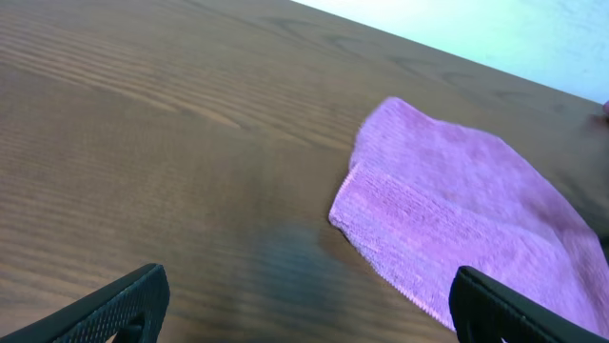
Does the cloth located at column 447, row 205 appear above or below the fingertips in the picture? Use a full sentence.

In the picture, the cloth located at column 447, row 205 is above the fingertips.

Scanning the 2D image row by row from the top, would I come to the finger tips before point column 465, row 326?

Yes.

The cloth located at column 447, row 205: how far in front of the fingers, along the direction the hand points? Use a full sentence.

Depth-wise, along the approach, the cloth located at column 447, row 205 lies in front of the fingers by 0.200 meters.

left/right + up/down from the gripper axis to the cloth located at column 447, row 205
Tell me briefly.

Shift 0.146 meters right and 0.098 meters down.

